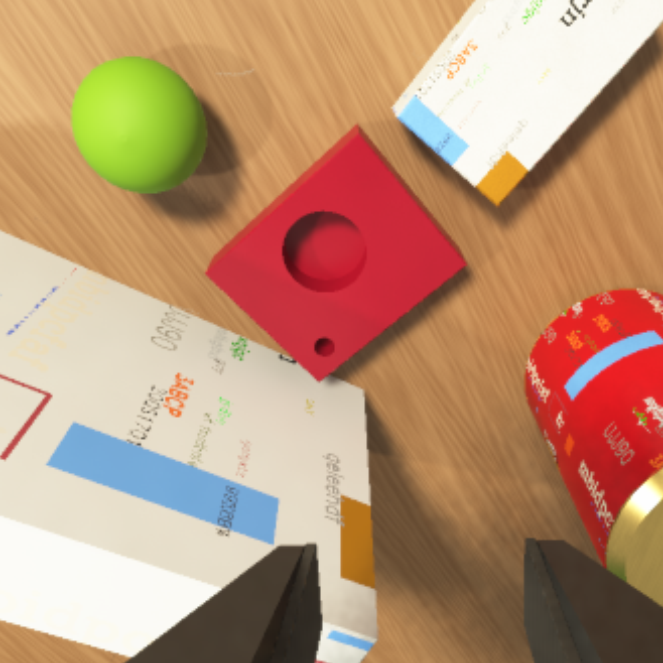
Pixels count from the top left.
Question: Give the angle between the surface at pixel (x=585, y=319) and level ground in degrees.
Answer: 90°

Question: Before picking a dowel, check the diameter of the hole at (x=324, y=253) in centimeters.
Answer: 2.9 cm

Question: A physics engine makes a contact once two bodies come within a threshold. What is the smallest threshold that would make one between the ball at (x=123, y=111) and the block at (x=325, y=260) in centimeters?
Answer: 2.6 cm

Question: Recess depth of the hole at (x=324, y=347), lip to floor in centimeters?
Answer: 0.9 cm

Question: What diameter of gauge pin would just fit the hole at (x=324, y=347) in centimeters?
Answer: 0.8 cm

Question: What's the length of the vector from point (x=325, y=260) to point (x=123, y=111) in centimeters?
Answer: 8.4 cm

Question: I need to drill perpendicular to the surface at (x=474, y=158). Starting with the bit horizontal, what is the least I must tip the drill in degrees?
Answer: 90°

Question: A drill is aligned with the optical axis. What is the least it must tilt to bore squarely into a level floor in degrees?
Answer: 25°

